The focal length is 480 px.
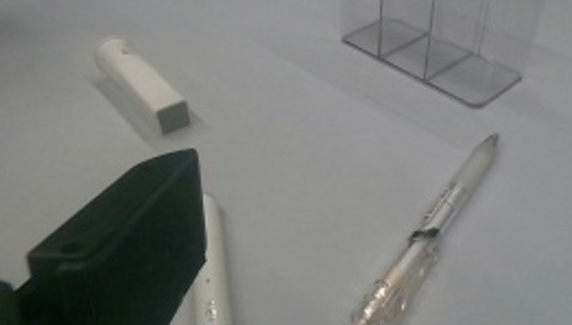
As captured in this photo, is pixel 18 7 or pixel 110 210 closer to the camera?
pixel 110 210

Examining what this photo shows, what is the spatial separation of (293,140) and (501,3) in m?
0.134

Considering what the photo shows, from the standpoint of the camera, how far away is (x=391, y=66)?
323 millimetres

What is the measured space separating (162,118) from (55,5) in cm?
22.6

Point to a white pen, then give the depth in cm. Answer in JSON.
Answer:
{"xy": [215, 317], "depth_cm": 18.5}

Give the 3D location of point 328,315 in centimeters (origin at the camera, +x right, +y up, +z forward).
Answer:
(1.7, -6.0, 18.8)

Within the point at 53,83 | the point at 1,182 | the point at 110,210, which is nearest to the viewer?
the point at 110,210

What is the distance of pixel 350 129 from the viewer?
0.274m

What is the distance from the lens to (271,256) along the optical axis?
21.1cm

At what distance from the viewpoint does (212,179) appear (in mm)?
250

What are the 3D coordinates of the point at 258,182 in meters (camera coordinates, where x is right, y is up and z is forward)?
(-0.013, -0.010, 0.246)

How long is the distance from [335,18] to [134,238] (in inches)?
13.73

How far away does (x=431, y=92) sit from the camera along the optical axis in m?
0.298

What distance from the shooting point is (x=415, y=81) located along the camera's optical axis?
12.12 inches

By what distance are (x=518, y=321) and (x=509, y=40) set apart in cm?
16.1

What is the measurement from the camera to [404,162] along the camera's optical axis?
0.250 metres

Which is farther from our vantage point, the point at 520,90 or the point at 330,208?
the point at 520,90

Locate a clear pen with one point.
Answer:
(426, 241)

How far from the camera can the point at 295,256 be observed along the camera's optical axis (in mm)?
210
